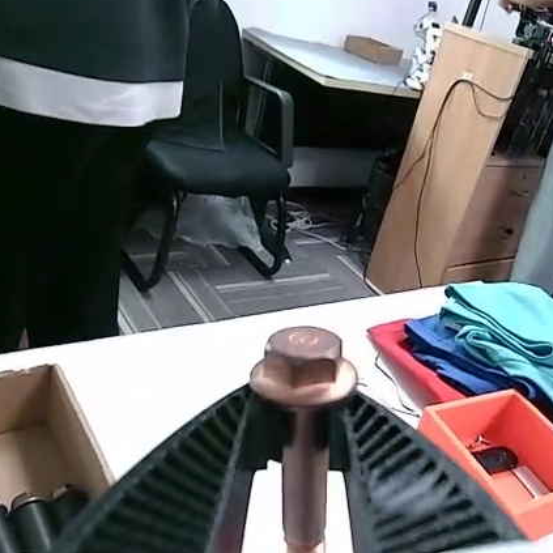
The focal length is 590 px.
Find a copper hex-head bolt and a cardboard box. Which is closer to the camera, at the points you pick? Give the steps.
Copper hex-head bolt: pixel (305, 375), depth ≈ 11.5 cm
Cardboard box: pixel (369, 49), depth ≈ 220.3 cm
Compare the depths: 11.5 < 220.3
Answer: copper hex-head bolt
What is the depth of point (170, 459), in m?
0.098
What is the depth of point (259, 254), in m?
1.969
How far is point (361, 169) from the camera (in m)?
2.583
